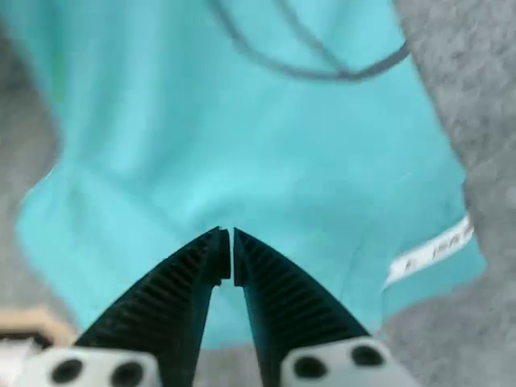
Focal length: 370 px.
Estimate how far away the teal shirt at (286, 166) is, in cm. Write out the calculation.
Actual span ≈ 19.1 cm
Opposite edges: (55, 166), (461, 166)
Span in pixels = 461 − 55 = 406 px
Depth = focal length × actual span / span in pixels = 370 × 19.1 / 406 = 17.4 cm
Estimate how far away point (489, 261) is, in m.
0.19
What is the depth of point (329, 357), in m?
0.08
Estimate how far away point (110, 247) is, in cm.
19.3
